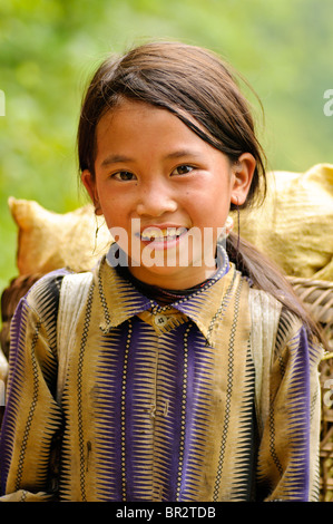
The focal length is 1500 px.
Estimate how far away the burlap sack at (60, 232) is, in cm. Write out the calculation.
Opposite edges: (17, 239), (112, 239)
Real span: about 10.0 cm
Span in pixels = 112 - 17 = 95 px
Distance = focal length * real span / span in pixels = 1500 * 10.0 / 95 = 157.9 cm
